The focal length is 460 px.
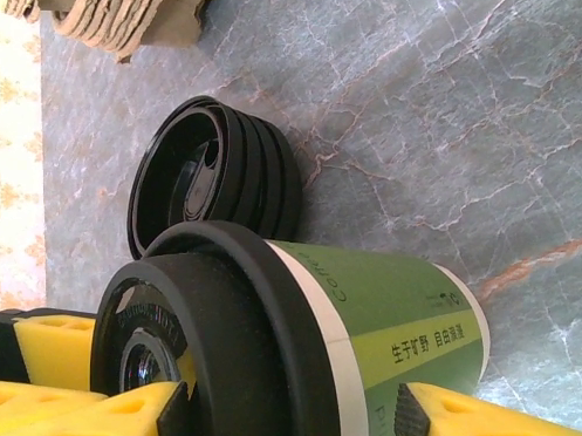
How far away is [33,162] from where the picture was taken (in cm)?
62.5

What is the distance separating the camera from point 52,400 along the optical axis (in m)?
0.11

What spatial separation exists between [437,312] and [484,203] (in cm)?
5.8

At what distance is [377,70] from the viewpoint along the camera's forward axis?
0.21 meters

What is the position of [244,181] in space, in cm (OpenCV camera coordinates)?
(-2.0, -1.6, 20.0)

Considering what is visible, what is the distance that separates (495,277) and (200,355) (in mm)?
127

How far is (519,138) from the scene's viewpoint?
16.6 centimetres

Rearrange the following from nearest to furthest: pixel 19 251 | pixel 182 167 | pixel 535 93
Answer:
pixel 535 93 < pixel 182 167 < pixel 19 251

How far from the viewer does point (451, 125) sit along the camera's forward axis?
18.4cm

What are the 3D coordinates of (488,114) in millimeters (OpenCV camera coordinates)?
(75, -39, 174)

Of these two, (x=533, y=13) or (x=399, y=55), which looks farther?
(x=399, y=55)

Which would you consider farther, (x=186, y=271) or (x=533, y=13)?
(x=533, y=13)

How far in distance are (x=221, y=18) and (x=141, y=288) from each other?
240 millimetres

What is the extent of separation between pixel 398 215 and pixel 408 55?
6.9 cm

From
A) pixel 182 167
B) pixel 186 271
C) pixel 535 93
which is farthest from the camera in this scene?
pixel 182 167

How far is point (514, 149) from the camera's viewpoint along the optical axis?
6.56 inches

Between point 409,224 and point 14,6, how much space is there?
0.741 feet

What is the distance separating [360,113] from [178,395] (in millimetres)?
166

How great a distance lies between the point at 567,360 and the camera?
152 millimetres

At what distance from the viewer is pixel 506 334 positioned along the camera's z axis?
16.6 cm

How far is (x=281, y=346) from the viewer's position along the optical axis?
0.09 meters

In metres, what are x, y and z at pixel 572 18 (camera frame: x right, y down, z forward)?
(0.095, -0.068, 0.155)

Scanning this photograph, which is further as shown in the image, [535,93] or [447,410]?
[535,93]
